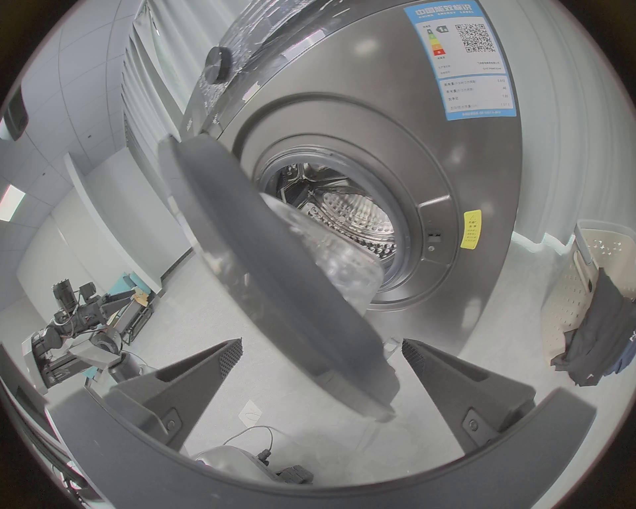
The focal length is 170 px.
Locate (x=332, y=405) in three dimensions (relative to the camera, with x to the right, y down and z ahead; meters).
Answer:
(0.047, 0.493, 0.446)

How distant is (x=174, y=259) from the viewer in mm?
2451

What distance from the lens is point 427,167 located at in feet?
0.469

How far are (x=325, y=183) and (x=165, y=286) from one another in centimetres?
322.8

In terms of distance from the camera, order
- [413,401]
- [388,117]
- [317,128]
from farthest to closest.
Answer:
1. [413,401]
2. [317,128]
3. [388,117]

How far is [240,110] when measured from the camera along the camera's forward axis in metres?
0.191

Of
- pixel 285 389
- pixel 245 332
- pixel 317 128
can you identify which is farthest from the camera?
pixel 245 332

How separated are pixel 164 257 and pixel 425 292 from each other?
3.527 meters

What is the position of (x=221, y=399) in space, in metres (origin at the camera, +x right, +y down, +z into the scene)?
(-0.447, 0.675, 0.580)

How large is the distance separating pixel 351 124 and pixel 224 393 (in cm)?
102.6

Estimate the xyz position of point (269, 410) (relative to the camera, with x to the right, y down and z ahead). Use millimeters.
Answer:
(-182, 587, 495)

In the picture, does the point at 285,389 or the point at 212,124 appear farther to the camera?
the point at 285,389

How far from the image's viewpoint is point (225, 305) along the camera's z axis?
1139 mm

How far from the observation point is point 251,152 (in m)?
0.254

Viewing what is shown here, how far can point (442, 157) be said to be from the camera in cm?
12.6

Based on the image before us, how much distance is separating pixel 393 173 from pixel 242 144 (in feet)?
0.796

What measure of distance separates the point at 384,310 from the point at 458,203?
0.243 m

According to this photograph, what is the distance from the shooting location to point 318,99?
145 millimetres

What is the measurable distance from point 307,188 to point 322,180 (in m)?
0.078

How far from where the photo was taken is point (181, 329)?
1.149 metres

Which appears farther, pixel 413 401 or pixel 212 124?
pixel 413 401

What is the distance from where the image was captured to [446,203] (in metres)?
0.156

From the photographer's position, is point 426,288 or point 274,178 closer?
point 426,288
